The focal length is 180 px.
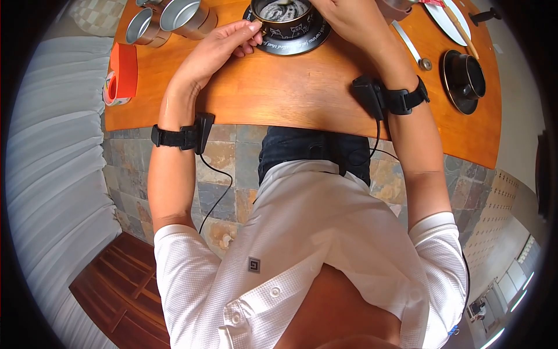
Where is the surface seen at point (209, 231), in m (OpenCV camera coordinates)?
(-0.591, 0.471, 1.375)

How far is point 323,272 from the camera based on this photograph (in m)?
0.181

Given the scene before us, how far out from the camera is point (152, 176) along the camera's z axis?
21.6 cm

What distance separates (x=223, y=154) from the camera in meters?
1.132

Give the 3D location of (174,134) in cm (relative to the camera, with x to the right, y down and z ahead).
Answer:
(-14.2, -5.5, 20.5)

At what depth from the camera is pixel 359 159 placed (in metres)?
0.491

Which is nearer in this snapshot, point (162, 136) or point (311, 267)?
point (311, 267)

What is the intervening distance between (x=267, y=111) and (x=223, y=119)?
81mm

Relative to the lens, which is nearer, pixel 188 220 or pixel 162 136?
pixel 162 136

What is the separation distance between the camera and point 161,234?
0.213 m

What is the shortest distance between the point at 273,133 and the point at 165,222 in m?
0.387

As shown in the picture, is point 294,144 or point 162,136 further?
point 294,144

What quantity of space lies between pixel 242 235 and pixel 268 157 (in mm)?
285

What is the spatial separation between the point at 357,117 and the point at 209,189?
1197mm

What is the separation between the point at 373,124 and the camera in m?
0.259

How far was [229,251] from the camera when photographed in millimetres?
239

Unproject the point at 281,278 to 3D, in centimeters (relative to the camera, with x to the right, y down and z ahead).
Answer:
(0.2, 10.4, 15.9)

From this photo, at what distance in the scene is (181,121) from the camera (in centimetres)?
20.9

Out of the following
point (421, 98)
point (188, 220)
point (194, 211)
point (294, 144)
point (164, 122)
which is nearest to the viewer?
point (421, 98)

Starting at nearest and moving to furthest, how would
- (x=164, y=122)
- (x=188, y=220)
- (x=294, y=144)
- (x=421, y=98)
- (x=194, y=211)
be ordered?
(x=421, y=98) < (x=164, y=122) < (x=188, y=220) < (x=294, y=144) < (x=194, y=211)

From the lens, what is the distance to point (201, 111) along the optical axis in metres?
0.285

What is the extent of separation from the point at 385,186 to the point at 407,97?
3.649 ft

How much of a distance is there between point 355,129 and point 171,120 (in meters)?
0.279
